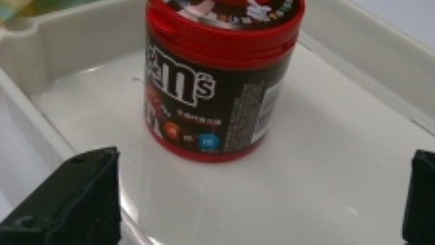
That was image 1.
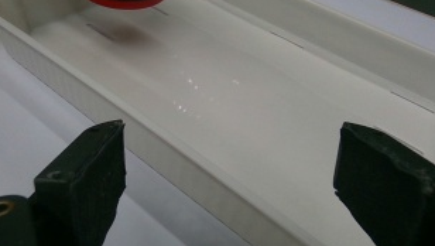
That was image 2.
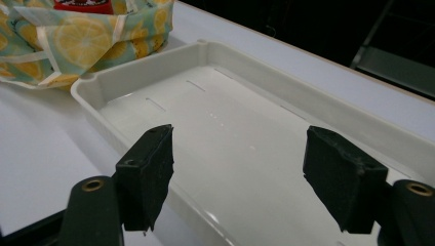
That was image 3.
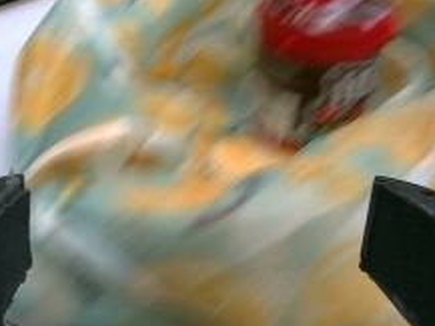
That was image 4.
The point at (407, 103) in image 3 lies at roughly 34.4 cm from the camera.
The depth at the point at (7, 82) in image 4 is 29.3 cm.
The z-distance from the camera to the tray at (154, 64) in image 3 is 27.6 cm.
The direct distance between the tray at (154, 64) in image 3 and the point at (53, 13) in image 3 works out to 10.6 cm.
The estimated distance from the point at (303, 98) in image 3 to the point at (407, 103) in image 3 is 20.2 cm.
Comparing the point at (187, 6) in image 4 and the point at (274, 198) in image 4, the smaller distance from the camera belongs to the point at (274, 198) in image 4.
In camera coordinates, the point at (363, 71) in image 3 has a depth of 162.0 cm.
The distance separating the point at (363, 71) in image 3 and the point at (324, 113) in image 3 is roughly 169.1 cm.
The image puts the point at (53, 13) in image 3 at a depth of 20.2 cm.
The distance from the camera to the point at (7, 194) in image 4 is 8.1 cm.
